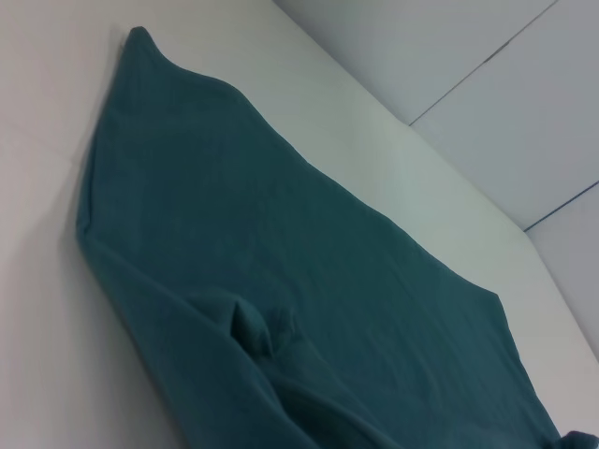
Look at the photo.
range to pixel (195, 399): 26.1 centimeters.
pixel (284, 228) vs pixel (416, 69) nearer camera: Pixel (284, 228).
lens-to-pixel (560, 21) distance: 83.7 centimeters.
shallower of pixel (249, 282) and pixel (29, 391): Pixel (29, 391).
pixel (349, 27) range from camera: 82.0 centimeters.
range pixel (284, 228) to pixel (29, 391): 24.0 centimeters.
